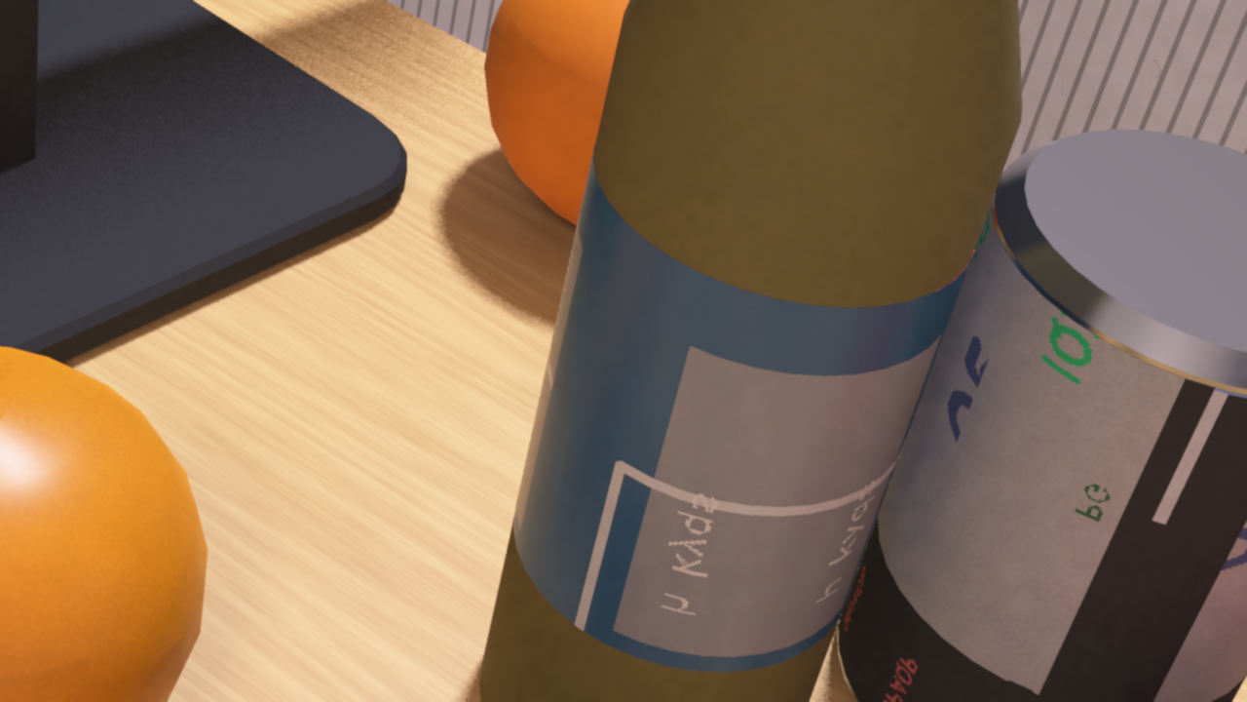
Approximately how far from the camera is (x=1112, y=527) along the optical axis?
1.056 feet

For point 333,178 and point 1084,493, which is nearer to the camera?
point 1084,493

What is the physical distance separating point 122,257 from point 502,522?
0.105 m

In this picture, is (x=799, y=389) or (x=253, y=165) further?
(x=253, y=165)

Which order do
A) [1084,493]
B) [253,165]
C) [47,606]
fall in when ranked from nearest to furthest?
[47,606] → [1084,493] → [253,165]

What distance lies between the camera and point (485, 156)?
1.685 ft

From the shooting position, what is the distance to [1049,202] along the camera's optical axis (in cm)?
32.8

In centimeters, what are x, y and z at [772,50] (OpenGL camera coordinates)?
(2.0, 4.0, -26.5)

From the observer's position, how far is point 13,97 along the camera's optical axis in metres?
0.441

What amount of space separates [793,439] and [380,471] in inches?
5.37

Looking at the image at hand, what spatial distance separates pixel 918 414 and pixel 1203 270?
2.37 inches

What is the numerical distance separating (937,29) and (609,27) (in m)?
0.189

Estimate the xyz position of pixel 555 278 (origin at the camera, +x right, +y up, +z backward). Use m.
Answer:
(-0.016, 0.017, -0.476)

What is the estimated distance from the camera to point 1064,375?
31.5 cm

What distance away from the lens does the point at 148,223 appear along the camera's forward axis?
0.445m

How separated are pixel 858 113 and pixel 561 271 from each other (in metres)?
0.219

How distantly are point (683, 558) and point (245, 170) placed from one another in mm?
201

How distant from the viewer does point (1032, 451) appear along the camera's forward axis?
0.324 metres

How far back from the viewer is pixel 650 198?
0.928ft

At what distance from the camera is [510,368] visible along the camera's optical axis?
44.5 centimetres

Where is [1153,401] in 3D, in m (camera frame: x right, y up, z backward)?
(0.082, -0.008, -0.307)

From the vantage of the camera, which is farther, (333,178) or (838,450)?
(333,178)

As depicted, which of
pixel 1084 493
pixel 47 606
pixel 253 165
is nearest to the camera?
pixel 47 606
